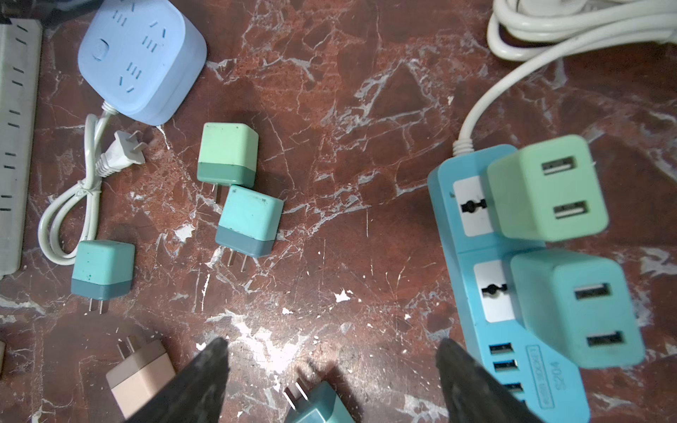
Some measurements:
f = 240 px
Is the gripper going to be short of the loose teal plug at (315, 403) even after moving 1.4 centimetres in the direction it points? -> yep
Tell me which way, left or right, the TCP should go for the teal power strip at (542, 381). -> right
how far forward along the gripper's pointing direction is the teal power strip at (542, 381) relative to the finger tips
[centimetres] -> 2.0 centimetres
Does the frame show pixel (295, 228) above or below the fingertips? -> above
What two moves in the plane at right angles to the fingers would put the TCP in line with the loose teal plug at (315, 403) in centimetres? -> 0.9 centimetres to the left and 10.4 centimetres down
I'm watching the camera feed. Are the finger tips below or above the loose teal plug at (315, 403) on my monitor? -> above
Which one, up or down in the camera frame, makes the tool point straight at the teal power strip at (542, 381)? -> down
